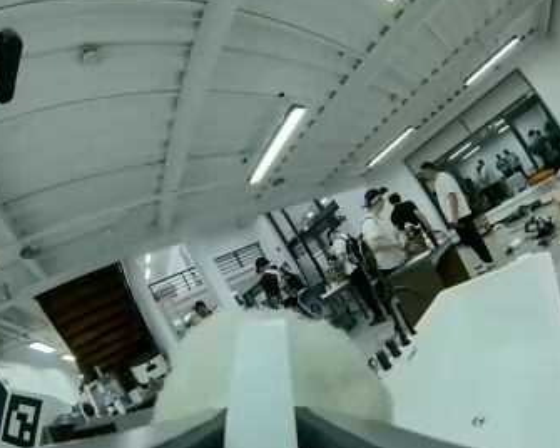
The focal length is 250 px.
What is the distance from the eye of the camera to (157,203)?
117.62 inches

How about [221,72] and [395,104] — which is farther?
[395,104]

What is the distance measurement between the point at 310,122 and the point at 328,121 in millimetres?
245

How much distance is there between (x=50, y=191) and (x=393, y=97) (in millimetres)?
4589

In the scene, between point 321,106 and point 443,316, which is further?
point 321,106

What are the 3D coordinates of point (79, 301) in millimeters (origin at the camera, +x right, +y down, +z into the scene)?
(-2908, 989, 2923)

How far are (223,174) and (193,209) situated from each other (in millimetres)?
764

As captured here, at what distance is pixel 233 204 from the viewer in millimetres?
4143

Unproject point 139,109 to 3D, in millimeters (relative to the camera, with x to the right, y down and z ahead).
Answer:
(-1092, -955, 1848)

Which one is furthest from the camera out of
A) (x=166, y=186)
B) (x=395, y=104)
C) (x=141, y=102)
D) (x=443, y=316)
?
(x=395, y=104)

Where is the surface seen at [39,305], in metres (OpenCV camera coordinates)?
(-3.166, 0.888, 2.403)

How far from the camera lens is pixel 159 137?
2202 mm

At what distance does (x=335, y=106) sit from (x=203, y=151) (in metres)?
1.709

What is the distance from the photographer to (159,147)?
230.5 centimetres

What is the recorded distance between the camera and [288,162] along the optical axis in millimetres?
3855

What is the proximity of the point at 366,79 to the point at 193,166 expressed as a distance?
2196 millimetres

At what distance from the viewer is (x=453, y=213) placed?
10.056 ft

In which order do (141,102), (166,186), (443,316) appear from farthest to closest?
1. (166,186)
2. (141,102)
3. (443,316)

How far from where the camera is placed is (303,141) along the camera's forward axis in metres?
3.572

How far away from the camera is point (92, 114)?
1.609 metres

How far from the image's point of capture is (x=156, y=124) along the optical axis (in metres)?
2.062

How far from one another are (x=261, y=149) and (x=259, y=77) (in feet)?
3.539

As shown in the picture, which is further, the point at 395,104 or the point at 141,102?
the point at 395,104
